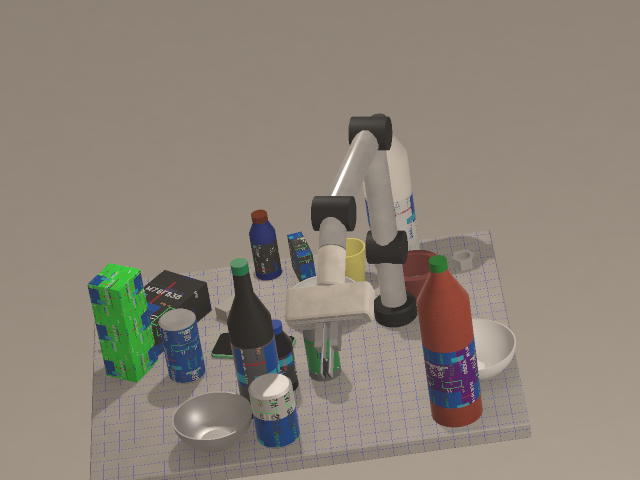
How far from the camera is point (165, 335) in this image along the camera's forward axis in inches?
183.26

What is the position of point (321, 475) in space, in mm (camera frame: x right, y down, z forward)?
(3, 519, 5849)

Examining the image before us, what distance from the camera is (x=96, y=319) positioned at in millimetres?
4689

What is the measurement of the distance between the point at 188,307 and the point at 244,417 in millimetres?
348

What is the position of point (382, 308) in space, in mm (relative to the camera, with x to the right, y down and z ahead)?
(112, 123, 4761)

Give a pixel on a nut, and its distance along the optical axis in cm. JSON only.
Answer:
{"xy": [463, 260], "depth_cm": 488.5}

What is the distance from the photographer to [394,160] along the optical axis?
479.1 cm

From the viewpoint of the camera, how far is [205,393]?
4.578 m

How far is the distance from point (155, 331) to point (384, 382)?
438mm

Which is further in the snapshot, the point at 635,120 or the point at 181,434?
the point at 635,120

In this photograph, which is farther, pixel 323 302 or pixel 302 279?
pixel 302 279

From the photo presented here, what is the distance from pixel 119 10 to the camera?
787.8 centimetres

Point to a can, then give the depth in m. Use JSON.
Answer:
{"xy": [274, 410], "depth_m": 4.462}

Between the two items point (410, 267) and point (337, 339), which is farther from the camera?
point (410, 267)

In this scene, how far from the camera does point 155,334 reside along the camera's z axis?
4.767 m

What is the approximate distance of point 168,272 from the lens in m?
4.903

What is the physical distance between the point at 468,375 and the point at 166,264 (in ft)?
7.578

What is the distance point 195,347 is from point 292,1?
3.234 meters

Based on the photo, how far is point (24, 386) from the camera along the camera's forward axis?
6.291 m
